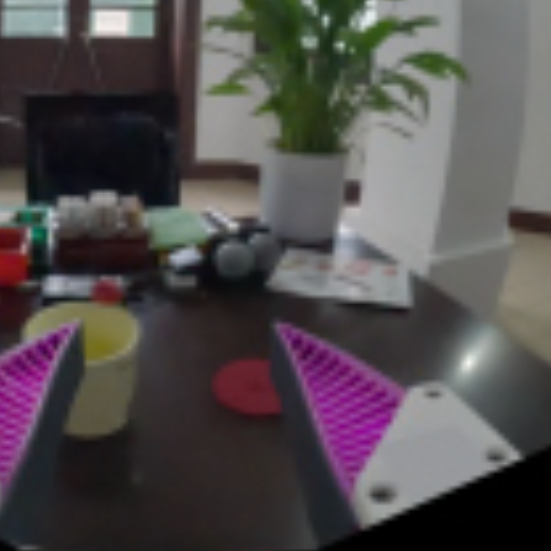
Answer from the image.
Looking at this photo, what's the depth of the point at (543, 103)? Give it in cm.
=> 275.9 cm
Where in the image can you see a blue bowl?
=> Blue bowl not found
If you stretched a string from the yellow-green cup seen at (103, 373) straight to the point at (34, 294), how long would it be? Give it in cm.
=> 29.3 cm
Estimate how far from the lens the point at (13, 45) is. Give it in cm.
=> 303.9 cm
